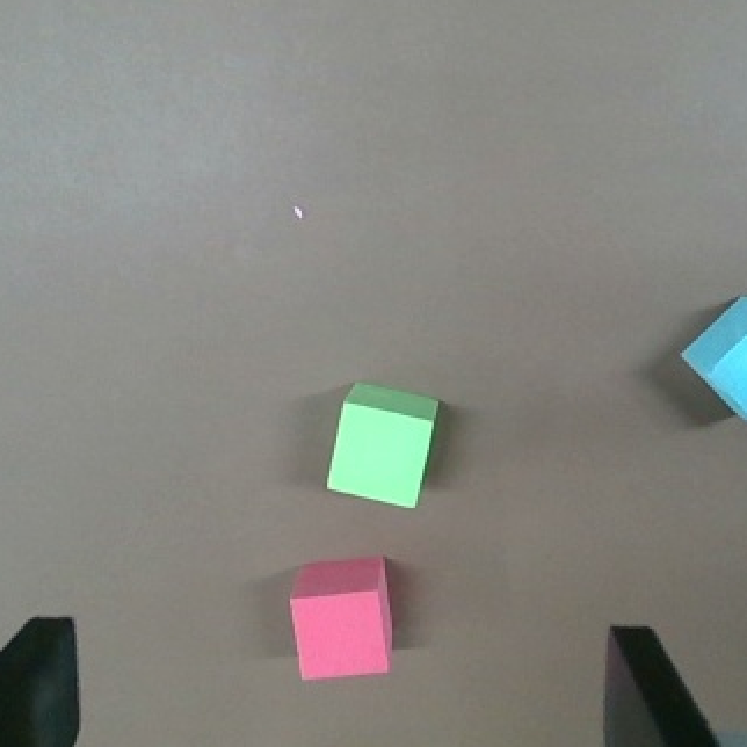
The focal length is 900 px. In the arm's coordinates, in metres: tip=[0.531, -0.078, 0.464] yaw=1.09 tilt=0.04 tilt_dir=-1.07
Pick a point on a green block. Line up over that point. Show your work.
Green block: at (383, 437)
Where the gripper would land: (401, 338)
Gap right in the picture ≈ -0.011 m
Gap up in the picture ≈ -0.057 m
Picture right, in the arm's axes = (cos(yaw), sin(yaw)) = (cos(1.09), sin(1.09)) = (0.462, 0.887)
Picture up, in the arm's axes = (-sin(yaw), cos(yaw)) = (-0.887, 0.462)
Move = gap right × picture right + gap up × picture up = -0.011 × (0.462, 0.887) + (-0.057) × (-0.887, 0.462) = (0.045, -0.036) m
Target = tip + move = (0.531, -0.078) + (0.045, -0.036) = (0.576, -0.114) m
Length of the move = √(0.045² + (-0.036)²) = 0.058 m
Already lined up (within 0.02 m)? 0.058 ≥ 0.02, so no
